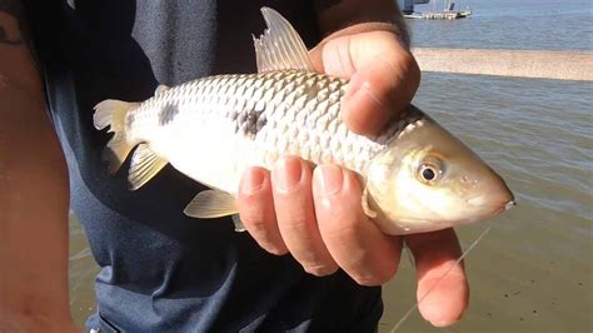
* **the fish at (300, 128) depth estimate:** 0.491 meters
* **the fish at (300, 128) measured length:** 0.240 meters
